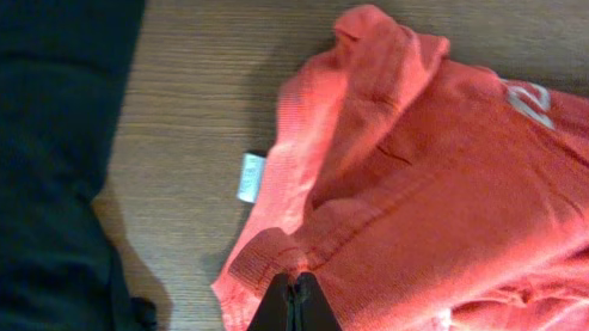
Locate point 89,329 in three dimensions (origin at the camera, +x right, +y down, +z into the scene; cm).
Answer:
(-14.6, 11.7, 27.9)

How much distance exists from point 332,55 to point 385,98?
0.159ft

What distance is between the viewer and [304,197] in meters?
0.271

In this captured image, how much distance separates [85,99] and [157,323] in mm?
176

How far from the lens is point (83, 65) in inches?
10.31

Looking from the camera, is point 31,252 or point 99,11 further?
point 31,252

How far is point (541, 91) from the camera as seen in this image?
260 mm

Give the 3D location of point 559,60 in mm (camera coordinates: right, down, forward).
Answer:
(189, -75, 269)

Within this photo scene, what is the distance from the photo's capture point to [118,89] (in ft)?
0.878

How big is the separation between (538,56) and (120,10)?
0.956 feet

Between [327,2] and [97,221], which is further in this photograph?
[97,221]

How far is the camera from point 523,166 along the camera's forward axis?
0.790ft

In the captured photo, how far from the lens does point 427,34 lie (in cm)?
26.5

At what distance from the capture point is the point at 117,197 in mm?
285

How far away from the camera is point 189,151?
0.279 m

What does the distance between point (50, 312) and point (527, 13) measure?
1.308ft

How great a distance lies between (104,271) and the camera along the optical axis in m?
0.282

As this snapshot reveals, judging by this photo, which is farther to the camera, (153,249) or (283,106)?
(153,249)

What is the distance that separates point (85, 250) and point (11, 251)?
55 mm

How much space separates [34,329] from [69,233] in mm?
78

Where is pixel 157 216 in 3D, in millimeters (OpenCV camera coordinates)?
(-101, 38, 288)
